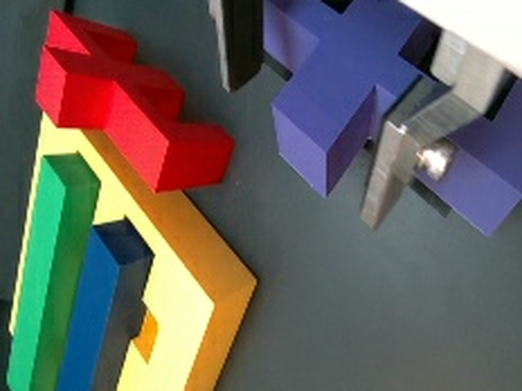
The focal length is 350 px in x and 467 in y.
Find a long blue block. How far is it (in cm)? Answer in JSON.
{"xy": [109, 311], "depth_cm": 25.0}
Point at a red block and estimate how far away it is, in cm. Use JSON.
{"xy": [88, 79], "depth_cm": 23.2}
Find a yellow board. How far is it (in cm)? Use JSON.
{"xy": [199, 293], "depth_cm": 23.9}
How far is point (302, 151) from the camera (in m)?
0.155
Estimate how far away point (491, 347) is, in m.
0.199
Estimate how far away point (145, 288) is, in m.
0.270
